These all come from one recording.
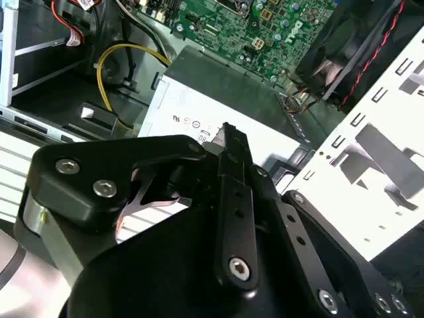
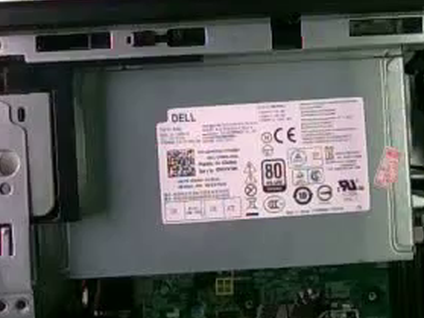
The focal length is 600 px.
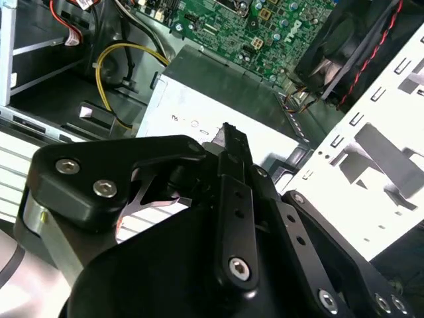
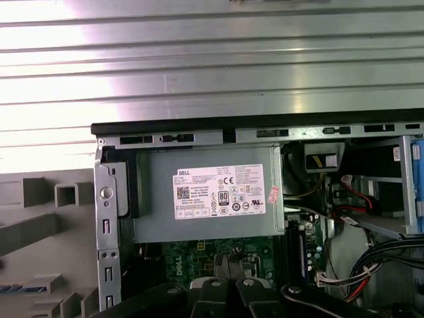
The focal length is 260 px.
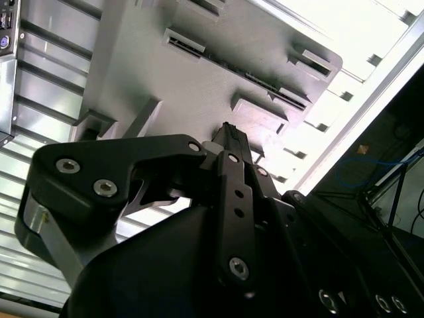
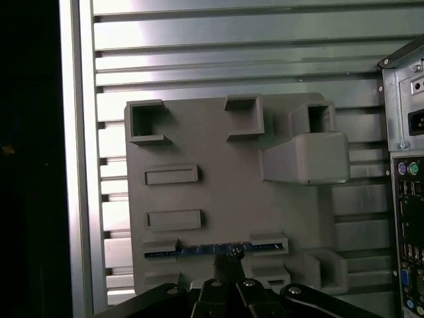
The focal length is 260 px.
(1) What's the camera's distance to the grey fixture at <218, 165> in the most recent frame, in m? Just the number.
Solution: 0.279
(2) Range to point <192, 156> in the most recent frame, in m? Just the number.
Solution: 0.279
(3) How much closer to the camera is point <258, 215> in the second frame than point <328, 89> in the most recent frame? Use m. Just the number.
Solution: 0.066
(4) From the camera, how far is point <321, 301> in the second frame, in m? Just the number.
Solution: 0.371
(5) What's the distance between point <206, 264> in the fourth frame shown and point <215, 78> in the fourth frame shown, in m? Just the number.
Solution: 0.264
